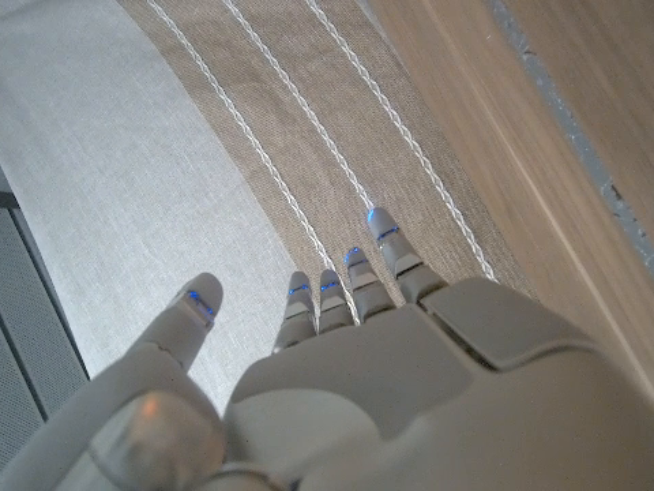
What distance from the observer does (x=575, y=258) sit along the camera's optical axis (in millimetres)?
304

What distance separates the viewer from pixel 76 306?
0.602 metres

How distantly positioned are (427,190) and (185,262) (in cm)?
43.1

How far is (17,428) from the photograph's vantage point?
89.5 cm

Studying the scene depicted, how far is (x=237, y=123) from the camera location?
535 millimetres

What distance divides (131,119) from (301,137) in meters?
0.349

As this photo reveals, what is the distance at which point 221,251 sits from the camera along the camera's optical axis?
21.15 inches

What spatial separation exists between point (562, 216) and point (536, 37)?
5.95 inches

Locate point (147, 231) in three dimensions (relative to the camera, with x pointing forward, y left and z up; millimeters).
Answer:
(573, 339, 25)

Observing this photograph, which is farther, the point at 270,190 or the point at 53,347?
the point at 53,347

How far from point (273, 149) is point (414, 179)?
238 mm

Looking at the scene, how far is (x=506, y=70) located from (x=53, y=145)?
2.653 feet

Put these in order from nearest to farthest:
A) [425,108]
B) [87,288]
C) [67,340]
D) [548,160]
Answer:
1. [548,160]
2. [425,108]
3. [87,288]
4. [67,340]

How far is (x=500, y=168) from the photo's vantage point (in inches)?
13.91

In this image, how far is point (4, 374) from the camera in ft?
3.090

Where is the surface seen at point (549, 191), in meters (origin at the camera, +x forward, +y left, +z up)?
(0.287, -0.207, 0.046)

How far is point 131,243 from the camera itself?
22.87 inches

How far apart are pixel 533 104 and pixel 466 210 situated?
0.220m

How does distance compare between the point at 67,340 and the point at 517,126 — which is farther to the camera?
the point at 67,340

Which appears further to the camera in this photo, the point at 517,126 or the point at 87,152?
the point at 87,152

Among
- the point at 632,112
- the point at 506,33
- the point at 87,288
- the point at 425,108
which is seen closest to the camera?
the point at 632,112

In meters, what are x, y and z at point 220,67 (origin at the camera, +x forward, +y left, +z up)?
(0.547, 0.190, 0.290)

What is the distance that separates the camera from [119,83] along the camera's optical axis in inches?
23.50
